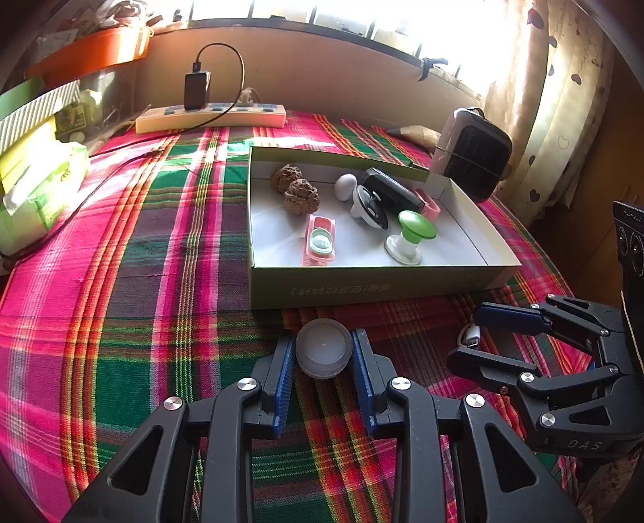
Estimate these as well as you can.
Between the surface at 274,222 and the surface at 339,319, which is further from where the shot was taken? The surface at 274,222
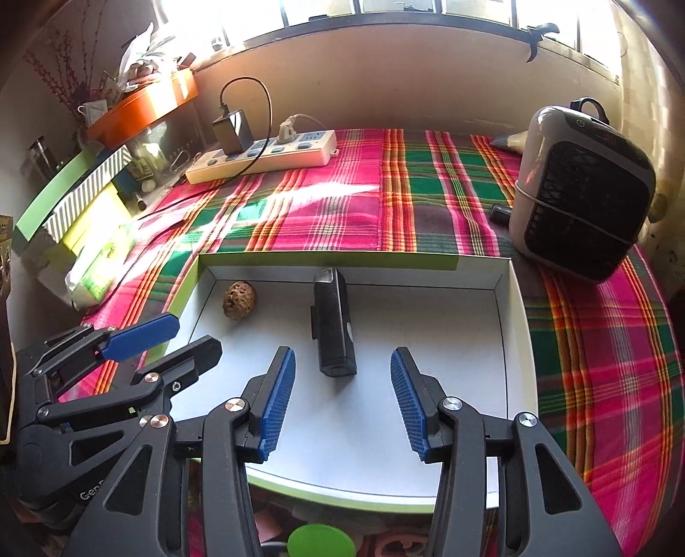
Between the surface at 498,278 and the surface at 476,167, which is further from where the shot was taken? The surface at 476,167
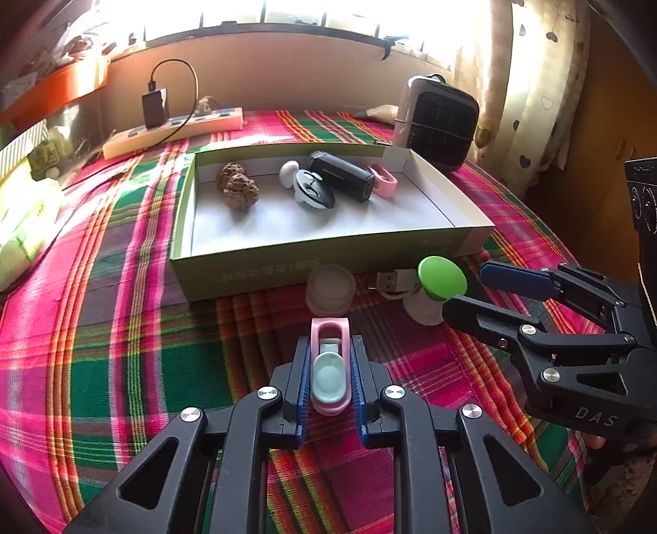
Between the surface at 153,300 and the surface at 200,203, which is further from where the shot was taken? The surface at 200,203
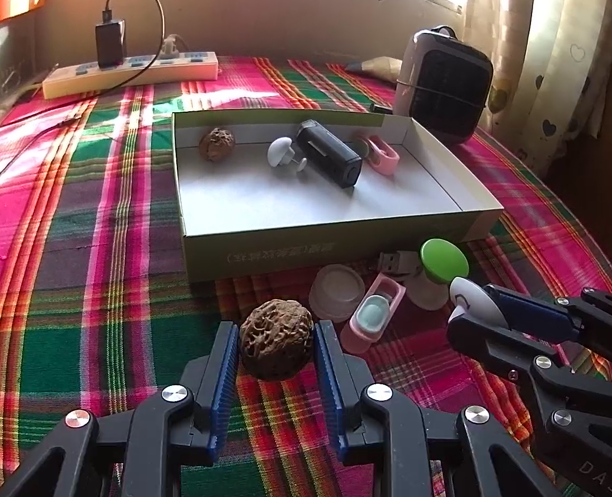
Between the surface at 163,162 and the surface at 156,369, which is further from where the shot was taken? The surface at 163,162
